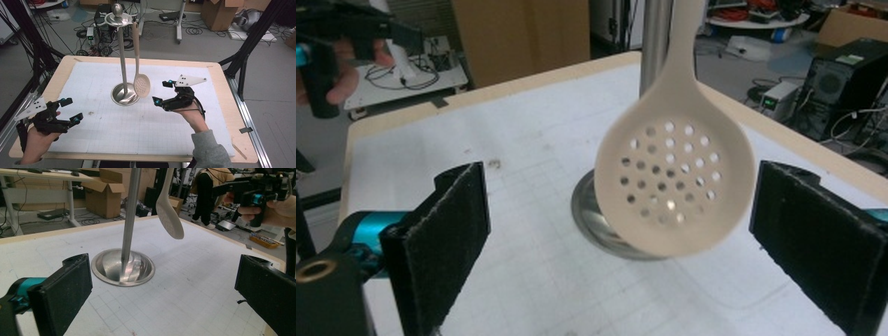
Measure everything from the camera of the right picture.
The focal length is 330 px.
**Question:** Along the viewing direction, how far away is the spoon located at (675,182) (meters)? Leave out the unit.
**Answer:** 0.21

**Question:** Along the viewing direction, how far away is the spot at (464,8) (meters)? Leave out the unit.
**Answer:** 1.65

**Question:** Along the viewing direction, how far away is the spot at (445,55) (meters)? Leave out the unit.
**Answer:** 2.02

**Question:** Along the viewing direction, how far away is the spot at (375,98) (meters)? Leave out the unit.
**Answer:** 1.81

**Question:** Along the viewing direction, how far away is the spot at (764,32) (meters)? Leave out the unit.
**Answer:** 2.64

